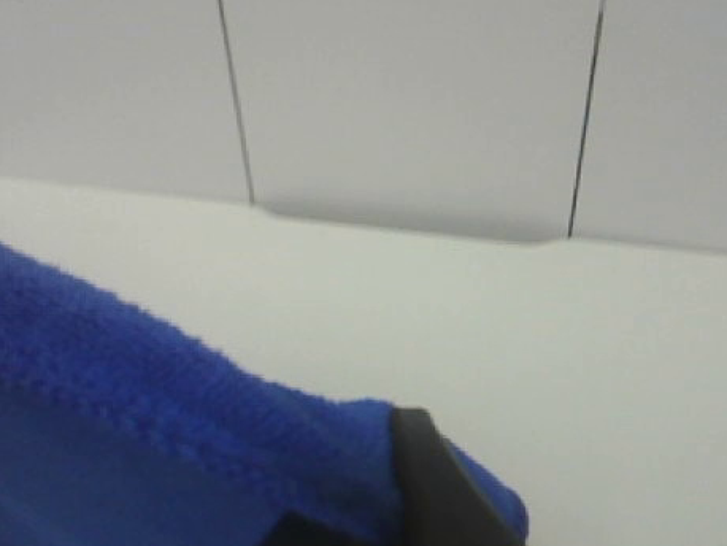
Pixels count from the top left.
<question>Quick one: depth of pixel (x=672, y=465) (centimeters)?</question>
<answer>62.4 cm</answer>
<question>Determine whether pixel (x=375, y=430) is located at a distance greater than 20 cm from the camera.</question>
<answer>nope</answer>
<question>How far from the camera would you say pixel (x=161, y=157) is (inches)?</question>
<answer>35.7 in</answer>
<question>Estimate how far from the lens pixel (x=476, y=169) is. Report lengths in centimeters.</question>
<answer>79.6 cm</answer>
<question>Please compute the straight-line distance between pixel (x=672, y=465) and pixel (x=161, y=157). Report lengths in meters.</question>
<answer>0.617 m</answer>
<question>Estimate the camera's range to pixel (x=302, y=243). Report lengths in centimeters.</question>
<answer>86.7 cm</answer>
